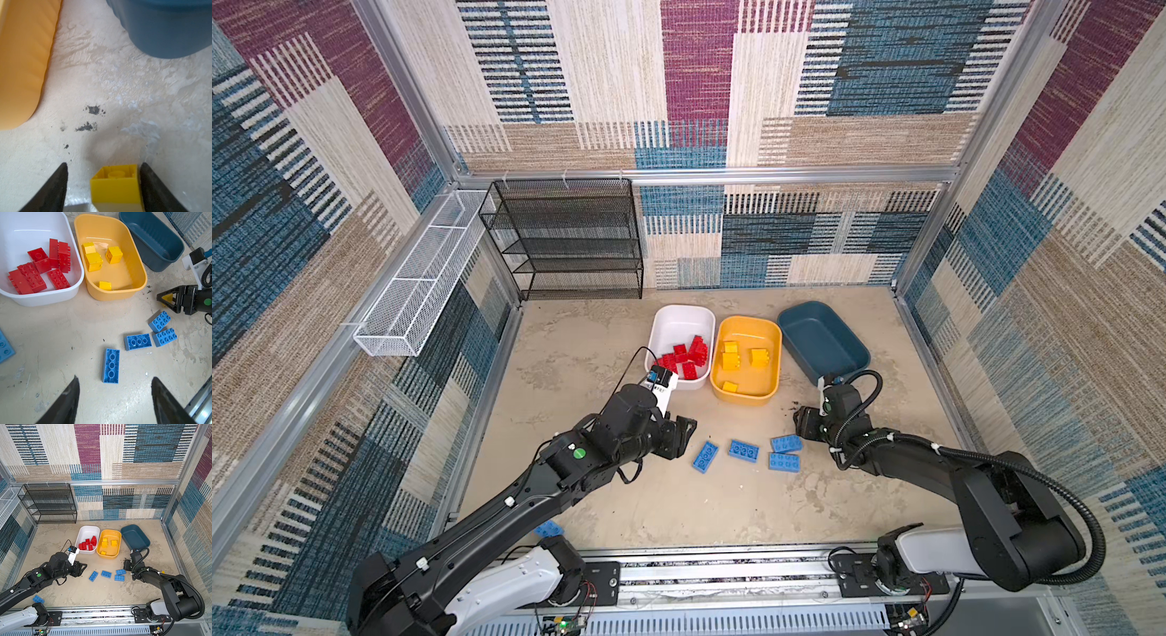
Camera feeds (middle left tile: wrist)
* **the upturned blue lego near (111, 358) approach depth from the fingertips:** 135 millimeters
